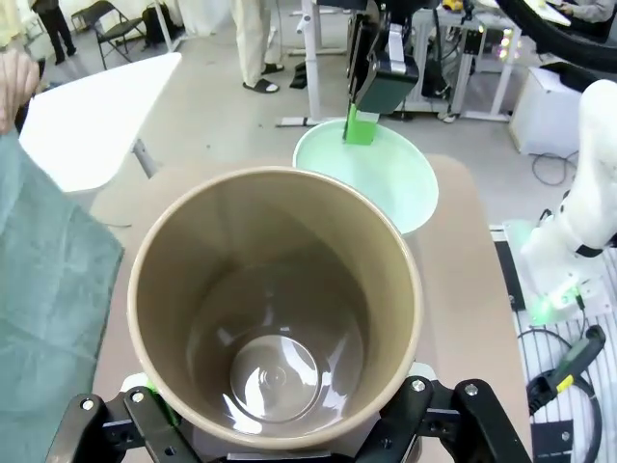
Q: Is the spot at <93, 42> nearer to the camera than the spot at <434, 314>, or the other way round?
A: the spot at <434, 314>
Q: depth check: the spot at <396, 154> vs the spot at <561, 179>, which is farther
A: the spot at <561, 179>
Q: Report the depth value at the spot at <329, 26>. I need it in metres.
A: 3.01 m
Q: How far does the spot at <296, 63> lie from the point of view of this shot? I need it in metres.
A: 2.48 m
Q: Please verify whether the lens is less than 0.81 m from the spot at <268, 138>.
A: nope
